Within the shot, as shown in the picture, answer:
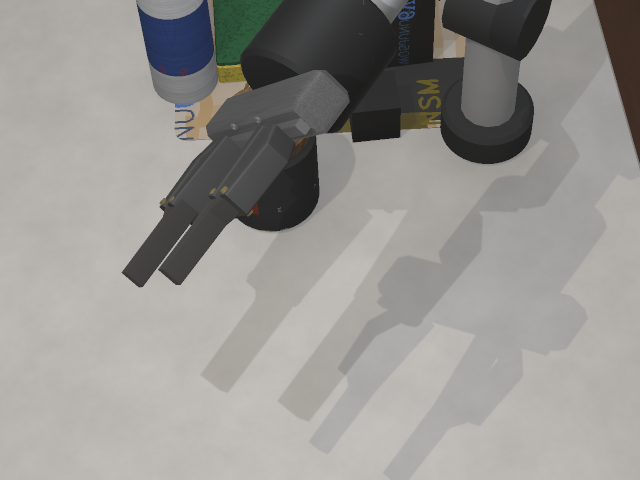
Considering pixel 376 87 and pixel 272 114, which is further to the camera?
pixel 376 87

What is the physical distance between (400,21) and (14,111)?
0.358 m

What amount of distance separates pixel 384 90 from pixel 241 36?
0.149 meters

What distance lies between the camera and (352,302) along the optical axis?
124.2 cm

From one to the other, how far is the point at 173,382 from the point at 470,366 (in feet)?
0.782

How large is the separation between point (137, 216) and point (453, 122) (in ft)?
0.931

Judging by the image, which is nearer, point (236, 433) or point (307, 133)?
point (307, 133)

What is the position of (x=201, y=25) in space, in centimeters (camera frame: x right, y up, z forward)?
(-10.2, 18.4, 129.1)

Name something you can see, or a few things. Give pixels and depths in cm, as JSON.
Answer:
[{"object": "cube", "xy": [378, 111], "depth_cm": 129.8}]

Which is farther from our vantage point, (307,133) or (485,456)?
(485,456)

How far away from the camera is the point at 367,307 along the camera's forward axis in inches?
48.79

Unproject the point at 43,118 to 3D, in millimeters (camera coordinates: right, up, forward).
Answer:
(-249, 110, 1359)

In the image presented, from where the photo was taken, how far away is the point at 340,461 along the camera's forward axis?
1165 mm

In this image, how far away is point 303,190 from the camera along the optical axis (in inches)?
49.05

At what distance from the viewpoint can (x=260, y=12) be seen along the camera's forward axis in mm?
1378

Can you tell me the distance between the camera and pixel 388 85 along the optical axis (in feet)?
4.301

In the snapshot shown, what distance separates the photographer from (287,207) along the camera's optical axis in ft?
4.104

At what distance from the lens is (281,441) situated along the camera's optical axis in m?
1.176
